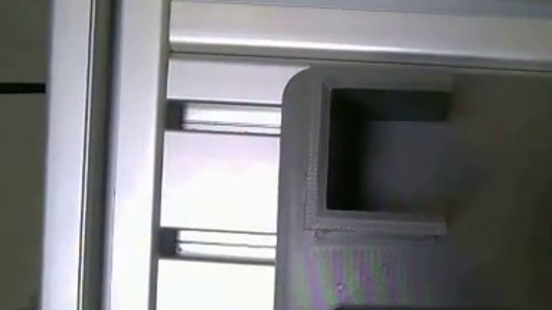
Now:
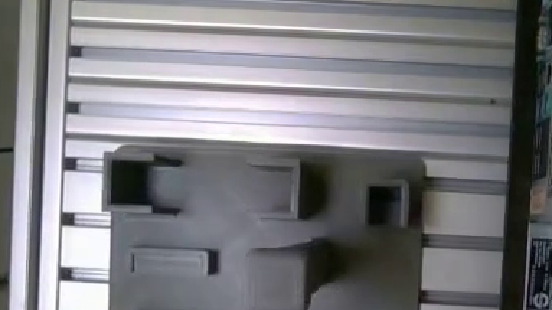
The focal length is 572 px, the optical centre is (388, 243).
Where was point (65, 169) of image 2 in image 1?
[165, 128]
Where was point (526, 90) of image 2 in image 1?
out of view
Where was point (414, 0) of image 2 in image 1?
out of view
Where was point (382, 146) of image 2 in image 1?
out of view
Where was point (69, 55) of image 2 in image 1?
out of view
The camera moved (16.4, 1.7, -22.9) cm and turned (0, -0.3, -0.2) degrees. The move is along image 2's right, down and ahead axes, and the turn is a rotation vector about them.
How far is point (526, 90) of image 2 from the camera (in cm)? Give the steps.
Same point in image 1: out of view, so can't triangulate
Depth ≈ 37.8 cm
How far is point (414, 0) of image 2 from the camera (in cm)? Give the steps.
Same point in image 1: out of view, so can't triangulate
Depth ≈ 39.2 cm
